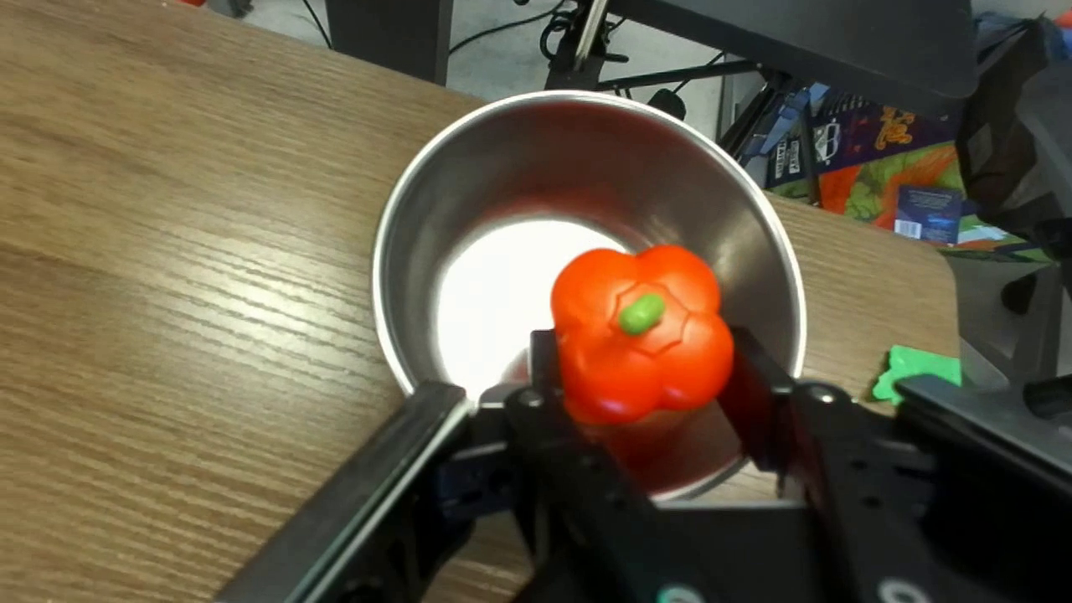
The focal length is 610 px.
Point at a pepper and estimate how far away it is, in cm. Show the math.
Location: (625, 376)
Edge pixels: (557, 344), (724, 322)
Apparent span = √((724 − 557)² + (344 − 322)²) = 168 px
Real span ≈ 4.3 cm
Depth = focal length × real span / apparent span = 610 × 4.3 / 168 = 15.6 cm
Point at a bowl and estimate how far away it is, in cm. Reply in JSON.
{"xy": [544, 146], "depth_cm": 20.4}
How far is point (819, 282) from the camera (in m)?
0.243
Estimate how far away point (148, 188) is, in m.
0.206
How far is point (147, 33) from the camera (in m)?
0.225
